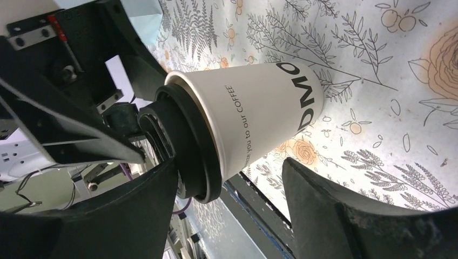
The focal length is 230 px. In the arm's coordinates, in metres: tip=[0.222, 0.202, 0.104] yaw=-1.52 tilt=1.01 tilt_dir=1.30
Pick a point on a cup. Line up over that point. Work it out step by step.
Cup: pixel (260, 101)
Going straight down, the gripper lands at: (229, 160)
Error right in the image ≈ -0.007 m, after correcting for the viewing angle (in raw pixels, the point is right of the landing spot)
Error up in the image ≈ 0.031 m
Image right, in the arm's axes = (cos(yaw), sin(yaw)) = (cos(-1.52), sin(-1.52)) = (0.051, -0.999)
Image up, in the arm's axes = (-sin(yaw), cos(yaw)) = (0.999, 0.051)
Move = error right * image right + error up * image up = -0.007 * (0.051, -0.999) + 0.031 * (0.999, 0.051) = (0.031, 0.009) m
Goal = tip + move = (0.222, 0.202) + (0.031, 0.009) = (0.253, 0.211) m
Distance to move = sqrt(0.031^2 + 0.009^2) = 0.032 m
Lined up before the move (within 0.02 m)? 0.032 >= 0.02, so no
